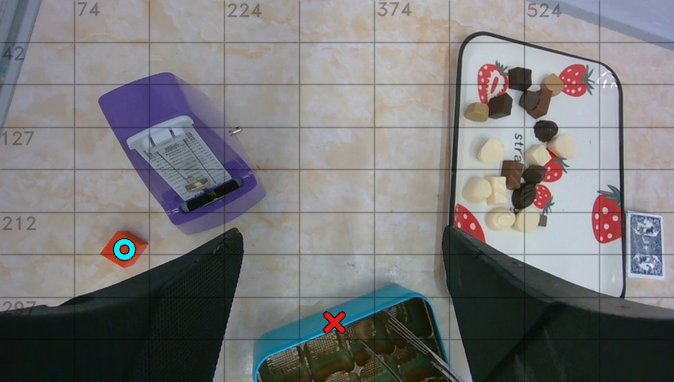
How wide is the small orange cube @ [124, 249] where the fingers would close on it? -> 3cm
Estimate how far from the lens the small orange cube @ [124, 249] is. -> 31cm
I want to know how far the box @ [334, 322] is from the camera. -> 33cm
